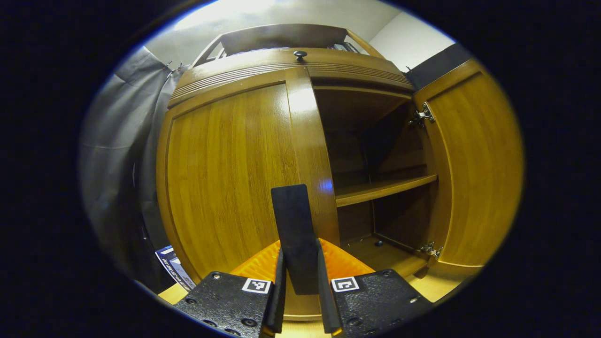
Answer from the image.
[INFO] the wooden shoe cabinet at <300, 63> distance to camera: 21.1 centimetres
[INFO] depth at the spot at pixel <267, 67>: 20.4 centimetres
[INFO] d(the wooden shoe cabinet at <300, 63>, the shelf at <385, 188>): 29.7 centimetres
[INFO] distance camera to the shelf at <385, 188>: 22.5 centimetres
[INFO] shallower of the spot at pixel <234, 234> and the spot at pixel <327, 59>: the spot at pixel <234, 234>
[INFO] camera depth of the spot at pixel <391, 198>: 44.1 centimetres
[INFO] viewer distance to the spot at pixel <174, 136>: 17.5 centimetres
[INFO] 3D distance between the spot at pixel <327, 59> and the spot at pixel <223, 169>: 30.0 centimetres
